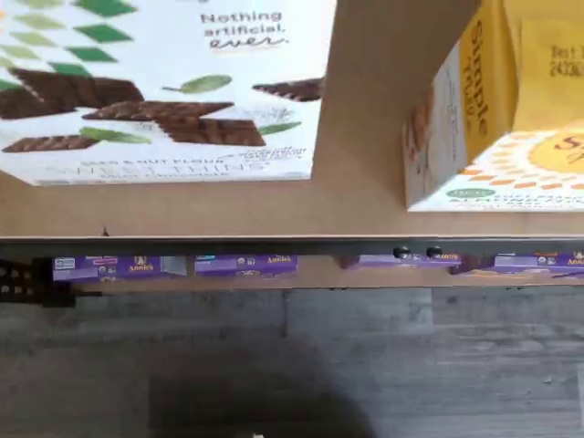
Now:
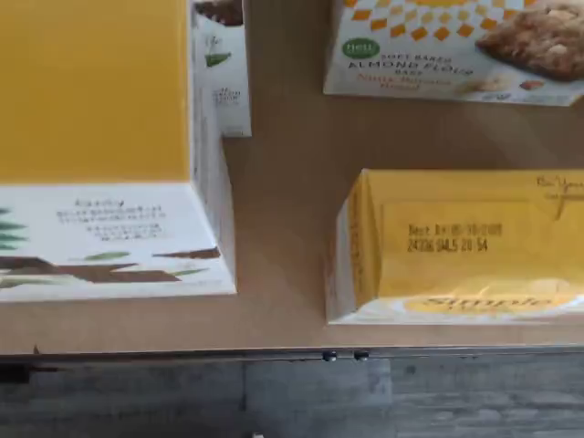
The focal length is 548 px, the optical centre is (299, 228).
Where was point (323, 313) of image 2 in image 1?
[402, 200]
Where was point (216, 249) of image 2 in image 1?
[320, 84]
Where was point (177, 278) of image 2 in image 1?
[262, 141]
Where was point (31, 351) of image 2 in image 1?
[100, 234]
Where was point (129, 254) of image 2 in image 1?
[229, 81]
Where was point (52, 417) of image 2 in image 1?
[98, 340]
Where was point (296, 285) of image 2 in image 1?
[373, 170]
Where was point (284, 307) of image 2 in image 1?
[360, 194]
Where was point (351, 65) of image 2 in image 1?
out of view
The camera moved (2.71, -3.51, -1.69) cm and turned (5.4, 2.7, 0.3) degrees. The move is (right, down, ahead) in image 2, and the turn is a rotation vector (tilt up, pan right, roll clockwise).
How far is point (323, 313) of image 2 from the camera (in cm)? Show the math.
Same point in image 1: (402, 200)
Lens distortion: small
Corrected for the turn = (402, 200) rotated by (-5.4, -2.7, -0.3) degrees = (375, 251)
Disparity in y = 251 - 313 = -62 px
Pixels from centre = 251 - 228 = 23 px
Depth = (focal length · move down - pixels from centre · move ahead) / disparity = (548 · (-3.51) - 23 · (-1.69)) / (-62) = (-1923.48 - (-38.87)) / (-62) = -1884.61 / (-62) = 30.4 cm
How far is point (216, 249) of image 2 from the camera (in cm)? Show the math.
Same point in image 1: (320, 84)
Lens distortion: small
Corrected for the turn = (320, 84) rotated by (-5.4, -2.7, -0.3) degrees = (293, 138)
Disparity in y = 138 - 249 = -111 px
Pixels from centre = 138 - 228 = -90 px
Depth = (focal length · move down - pixels from centre · move ahead) / disparity = (548 · (-3.51) - (-90) · (-1.69)) / (-111) = (-1923.48 - 152.1) / (-111) = -2075.58 / (-111) = 18.7 cm
